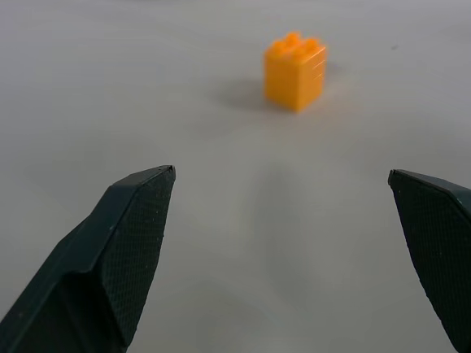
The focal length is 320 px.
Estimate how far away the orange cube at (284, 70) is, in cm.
22.4
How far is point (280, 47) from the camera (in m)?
0.218
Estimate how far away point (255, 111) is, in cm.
22.7
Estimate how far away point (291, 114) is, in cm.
22.2
